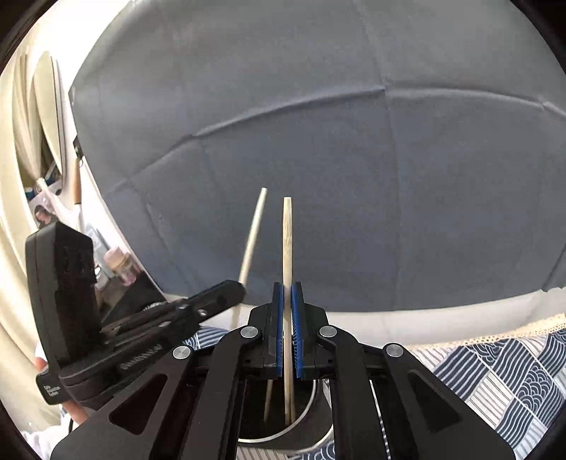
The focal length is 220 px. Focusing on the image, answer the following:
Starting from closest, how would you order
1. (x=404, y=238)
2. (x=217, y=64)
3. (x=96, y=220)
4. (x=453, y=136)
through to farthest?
(x=453, y=136), (x=217, y=64), (x=404, y=238), (x=96, y=220)

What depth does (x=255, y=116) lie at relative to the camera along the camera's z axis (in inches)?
7.64

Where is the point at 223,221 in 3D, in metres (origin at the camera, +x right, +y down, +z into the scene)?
(-0.080, -0.020, 0.291)

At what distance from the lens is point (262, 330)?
0.082m

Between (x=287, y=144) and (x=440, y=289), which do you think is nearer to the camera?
(x=287, y=144)

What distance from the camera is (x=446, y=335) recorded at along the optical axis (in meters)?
0.236

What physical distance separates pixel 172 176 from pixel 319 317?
27.6cm

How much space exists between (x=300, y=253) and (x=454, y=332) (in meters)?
0.276

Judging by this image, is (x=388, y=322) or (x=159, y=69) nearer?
(x=159, y=69)

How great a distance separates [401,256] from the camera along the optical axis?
23.6 cm

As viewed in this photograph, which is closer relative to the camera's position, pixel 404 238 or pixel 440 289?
pixel 404 238

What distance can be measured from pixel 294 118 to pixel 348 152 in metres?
0.060

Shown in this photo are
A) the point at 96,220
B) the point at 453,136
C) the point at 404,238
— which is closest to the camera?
the point at 453,136

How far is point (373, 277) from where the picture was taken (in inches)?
10.64

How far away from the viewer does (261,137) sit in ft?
0.674

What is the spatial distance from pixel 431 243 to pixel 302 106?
205 millimetres

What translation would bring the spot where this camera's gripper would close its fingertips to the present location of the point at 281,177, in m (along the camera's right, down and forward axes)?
(-0.002, -0.099, 0.098)

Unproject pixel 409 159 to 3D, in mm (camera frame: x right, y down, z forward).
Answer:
(119, -72, 172)

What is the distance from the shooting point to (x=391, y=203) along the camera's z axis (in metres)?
0.204

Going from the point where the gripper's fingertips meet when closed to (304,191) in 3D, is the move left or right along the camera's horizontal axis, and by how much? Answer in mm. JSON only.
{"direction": "right", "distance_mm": 22}

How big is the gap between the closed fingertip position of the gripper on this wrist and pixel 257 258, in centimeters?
19.0

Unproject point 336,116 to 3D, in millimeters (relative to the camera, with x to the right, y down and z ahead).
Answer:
(49, -108, 172)

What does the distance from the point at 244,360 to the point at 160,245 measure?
15.71 inches

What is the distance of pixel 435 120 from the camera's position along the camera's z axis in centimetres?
14.0

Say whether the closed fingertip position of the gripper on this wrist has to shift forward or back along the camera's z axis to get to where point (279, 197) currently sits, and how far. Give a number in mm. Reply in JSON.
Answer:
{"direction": "forward", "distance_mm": 113}

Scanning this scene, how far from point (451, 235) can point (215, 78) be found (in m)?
0.313

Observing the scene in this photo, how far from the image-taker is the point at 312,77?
0.156 m
